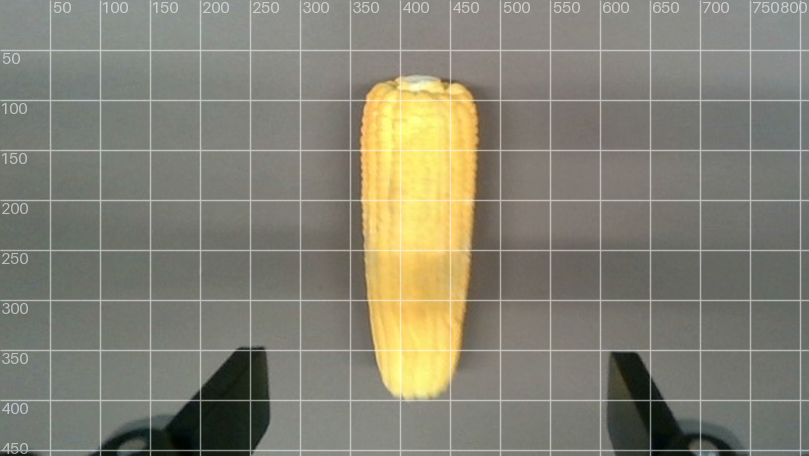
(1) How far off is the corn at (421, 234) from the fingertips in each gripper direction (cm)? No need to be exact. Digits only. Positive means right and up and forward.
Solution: [-1, 1, 9]
